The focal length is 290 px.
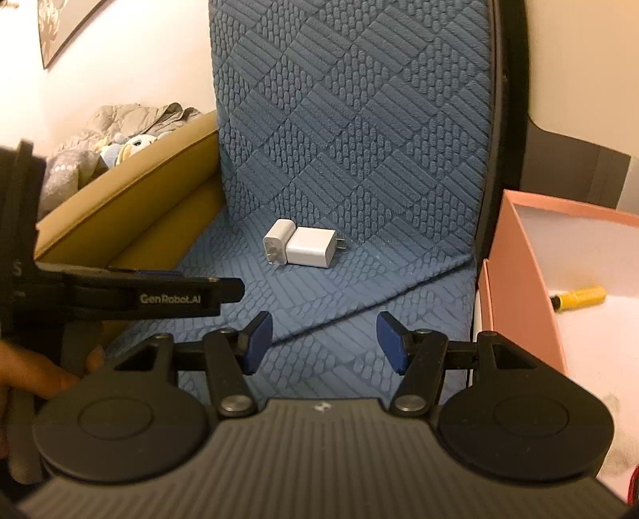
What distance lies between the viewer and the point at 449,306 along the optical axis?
10.88 inches

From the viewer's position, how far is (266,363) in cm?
24.6

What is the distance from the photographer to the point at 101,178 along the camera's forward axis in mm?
271

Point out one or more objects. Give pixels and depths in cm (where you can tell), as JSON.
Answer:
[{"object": "yellow screwdriver", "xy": [579, 296]}, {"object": "blue backrest", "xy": [360, 112], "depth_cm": 29.6}, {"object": "pink box", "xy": [531, 288], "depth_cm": 15.0}]

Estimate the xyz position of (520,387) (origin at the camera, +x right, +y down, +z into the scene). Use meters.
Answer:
(0.047, 0.034, 0.053)

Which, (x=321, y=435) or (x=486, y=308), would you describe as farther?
(x=486, y=308)

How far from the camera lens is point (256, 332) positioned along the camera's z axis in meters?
0.100

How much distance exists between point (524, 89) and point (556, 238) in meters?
0.149

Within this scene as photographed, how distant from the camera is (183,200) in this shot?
0.361m

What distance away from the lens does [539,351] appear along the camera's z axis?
121 millimetres

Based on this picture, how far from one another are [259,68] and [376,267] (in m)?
0.281

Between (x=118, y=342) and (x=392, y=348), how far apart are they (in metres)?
0.306

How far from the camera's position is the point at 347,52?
0.267 meters

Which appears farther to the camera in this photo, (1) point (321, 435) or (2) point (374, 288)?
(2) point (374, 288)

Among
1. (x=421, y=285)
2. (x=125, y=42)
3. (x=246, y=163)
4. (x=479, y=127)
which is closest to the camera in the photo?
(x=479, y=127)

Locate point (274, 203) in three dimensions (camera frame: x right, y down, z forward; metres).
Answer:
(-0.064, -0.054, 0.387)

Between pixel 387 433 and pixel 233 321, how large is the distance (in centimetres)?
26.7

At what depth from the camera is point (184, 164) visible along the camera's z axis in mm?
336
